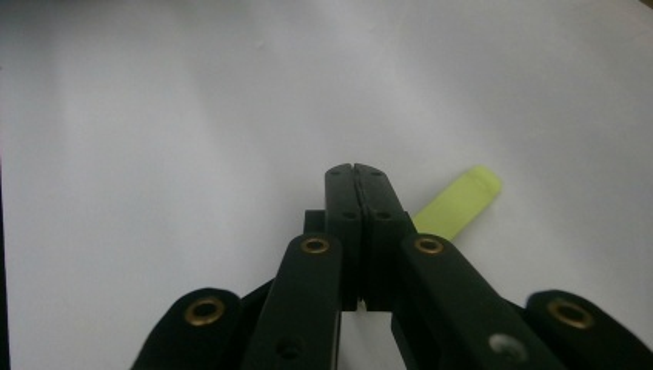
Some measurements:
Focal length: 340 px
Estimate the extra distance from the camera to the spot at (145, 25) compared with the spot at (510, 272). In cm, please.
about 5.3 centimetres
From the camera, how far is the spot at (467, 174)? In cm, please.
about 12.5 centimetres
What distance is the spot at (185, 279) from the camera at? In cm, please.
about 10.6 centimetres
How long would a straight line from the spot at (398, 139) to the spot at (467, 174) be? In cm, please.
about 2.9 centimetres
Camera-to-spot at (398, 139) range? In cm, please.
about 13.4 centimetres
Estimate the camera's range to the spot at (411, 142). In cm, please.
about 13.3 centimetres
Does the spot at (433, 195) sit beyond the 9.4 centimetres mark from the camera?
yes
